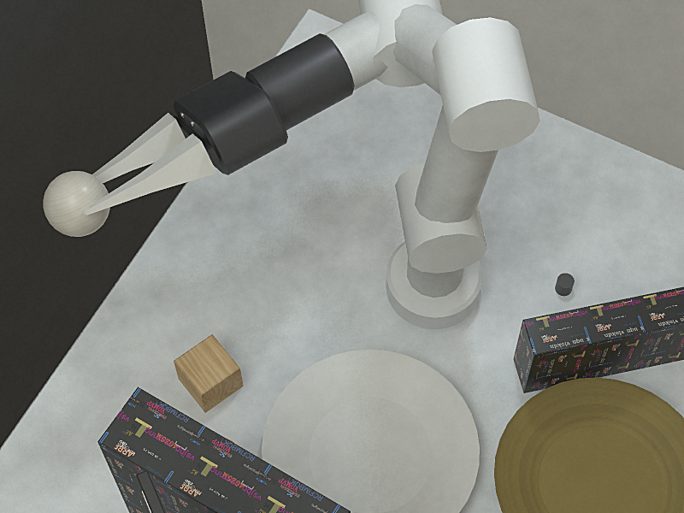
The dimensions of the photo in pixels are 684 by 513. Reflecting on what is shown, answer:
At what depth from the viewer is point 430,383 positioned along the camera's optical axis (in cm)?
136.8

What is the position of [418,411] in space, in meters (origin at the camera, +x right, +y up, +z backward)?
(0.075, -0.152, -1.365)

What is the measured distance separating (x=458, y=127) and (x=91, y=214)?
1.051 ft

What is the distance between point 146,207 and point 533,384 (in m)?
0.70

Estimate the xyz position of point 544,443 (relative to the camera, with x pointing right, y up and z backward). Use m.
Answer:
(0.195, -0.180, -1.348)

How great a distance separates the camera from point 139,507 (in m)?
1.17

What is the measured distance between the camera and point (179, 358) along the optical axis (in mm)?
1350

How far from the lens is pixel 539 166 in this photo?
150.6 centimetres

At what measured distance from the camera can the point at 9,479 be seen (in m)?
1.34

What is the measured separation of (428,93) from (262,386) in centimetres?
39.3

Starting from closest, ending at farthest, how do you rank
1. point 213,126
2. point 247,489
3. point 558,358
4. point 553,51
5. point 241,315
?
point 247,489 → point 213,126 → point 558,358 → point 241,315 → point 553,51

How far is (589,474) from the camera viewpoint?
133.5 centimetres

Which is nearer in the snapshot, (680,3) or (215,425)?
(215,425)

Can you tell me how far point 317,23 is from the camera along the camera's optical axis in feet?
5.25

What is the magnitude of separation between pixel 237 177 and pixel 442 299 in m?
0.27

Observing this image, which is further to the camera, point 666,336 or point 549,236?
point 549,236

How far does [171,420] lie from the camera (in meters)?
1.06
